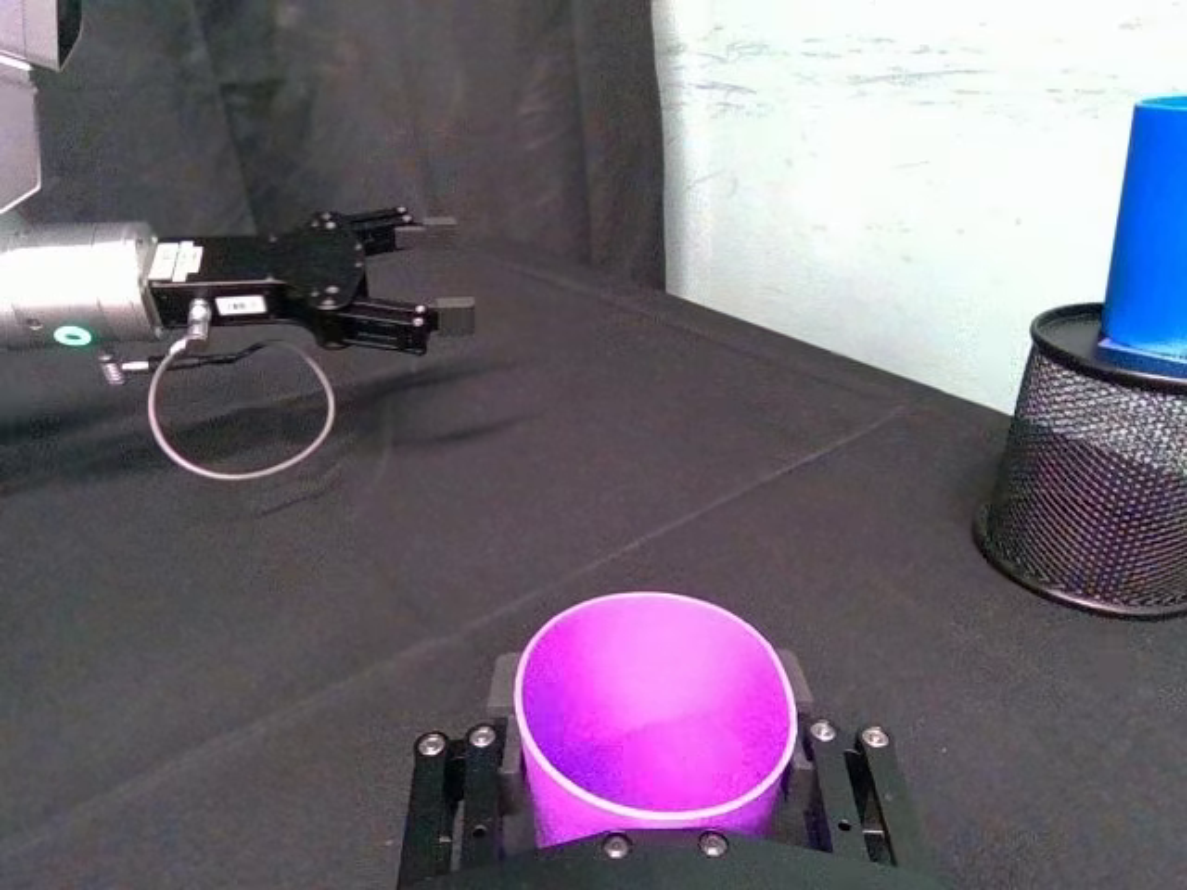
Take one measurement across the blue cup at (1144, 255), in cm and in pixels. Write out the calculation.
Physical size ≈ 8.6 cm
Opposite edges: (1144, 101), (1144, 351)
Size in pixels = 351 - 101 = 250 px
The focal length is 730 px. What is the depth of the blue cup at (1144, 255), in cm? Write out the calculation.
Distance = focal length * physical size / size in pixels = 730 * 8.6 / 250 = 25.1 cm
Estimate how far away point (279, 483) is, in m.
0.400
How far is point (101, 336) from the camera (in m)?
0.339
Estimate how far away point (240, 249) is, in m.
0.359
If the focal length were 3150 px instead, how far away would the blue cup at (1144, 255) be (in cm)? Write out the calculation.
Distance = focal length * physical size / size in pixels = 3150 * 8.6 / 250 = 108.4 cm
